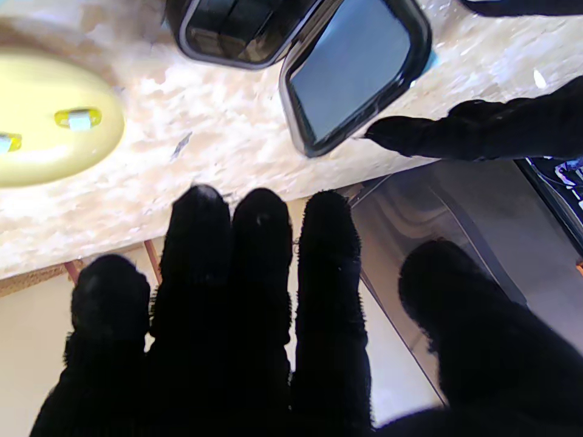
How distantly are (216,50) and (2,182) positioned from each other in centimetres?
13.9

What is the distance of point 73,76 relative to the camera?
5.24 inches

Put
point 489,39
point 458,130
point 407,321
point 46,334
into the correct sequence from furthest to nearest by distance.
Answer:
point 407,321 → point 46,334 → point 489,39 → point 458,130

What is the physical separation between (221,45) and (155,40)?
32 mm

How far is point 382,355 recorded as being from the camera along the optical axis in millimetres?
511

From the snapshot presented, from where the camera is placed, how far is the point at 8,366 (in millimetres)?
331

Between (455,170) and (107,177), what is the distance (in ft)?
2.369

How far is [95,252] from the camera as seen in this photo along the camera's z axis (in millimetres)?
388

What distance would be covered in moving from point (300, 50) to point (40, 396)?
43.1cm

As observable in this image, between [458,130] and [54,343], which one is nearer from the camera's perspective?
[458,130]

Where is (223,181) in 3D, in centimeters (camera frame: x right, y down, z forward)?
(-7.7, -4.2, 36.5)

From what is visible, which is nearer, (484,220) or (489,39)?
(489,39)

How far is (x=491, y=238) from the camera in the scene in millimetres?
725

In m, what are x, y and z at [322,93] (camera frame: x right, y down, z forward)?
(0.014, -0.060, 0.162)

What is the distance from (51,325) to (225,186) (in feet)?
0.889

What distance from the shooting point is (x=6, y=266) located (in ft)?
1.031

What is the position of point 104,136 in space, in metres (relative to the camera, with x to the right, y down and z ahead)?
(-0.107, -0.047, 0.178)

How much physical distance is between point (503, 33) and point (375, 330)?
15.94 inches

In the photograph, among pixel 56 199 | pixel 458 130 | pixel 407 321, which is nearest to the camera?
pixel 458 130

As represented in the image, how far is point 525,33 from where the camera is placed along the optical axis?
33.4 cm

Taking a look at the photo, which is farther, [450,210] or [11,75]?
[450,210]

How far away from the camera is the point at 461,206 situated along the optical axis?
0.746 meters

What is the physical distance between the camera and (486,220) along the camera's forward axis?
0.735m
